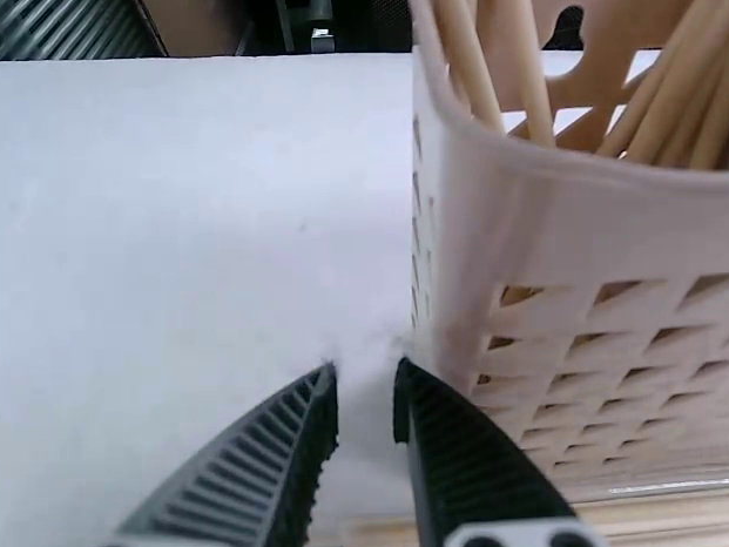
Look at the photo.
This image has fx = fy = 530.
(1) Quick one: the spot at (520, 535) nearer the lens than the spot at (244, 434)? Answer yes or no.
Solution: yes
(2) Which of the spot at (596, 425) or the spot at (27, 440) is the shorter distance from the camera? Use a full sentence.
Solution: Of the spot at (596, 425) and the spot at (27, 440), the one in front from the camera's view is the spot at (596, 425).
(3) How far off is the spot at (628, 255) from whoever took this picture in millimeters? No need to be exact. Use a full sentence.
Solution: Along the camera's viewing axis, the spot at (628, 255) is 86 mm out.
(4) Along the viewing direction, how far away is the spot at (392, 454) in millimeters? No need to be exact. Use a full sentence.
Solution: In camera coordinates, the spot at (392, 454) has a depth of 205 mm.
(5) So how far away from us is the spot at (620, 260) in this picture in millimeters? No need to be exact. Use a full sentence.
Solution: From the look of it, the spot at (620, 260) is 86 mm from the camera.
